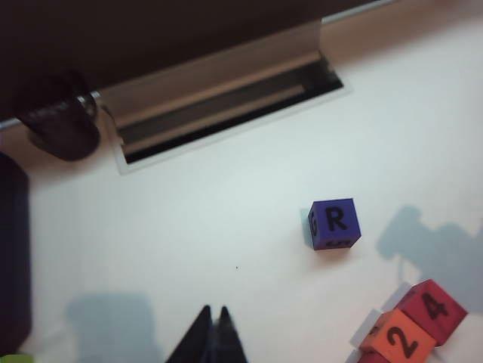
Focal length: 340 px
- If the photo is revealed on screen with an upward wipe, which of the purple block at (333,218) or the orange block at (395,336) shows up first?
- The orange block
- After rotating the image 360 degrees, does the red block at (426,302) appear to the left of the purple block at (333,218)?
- No
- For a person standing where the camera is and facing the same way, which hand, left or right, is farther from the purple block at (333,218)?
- Left
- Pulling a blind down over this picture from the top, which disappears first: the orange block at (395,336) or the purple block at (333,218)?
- The purple block
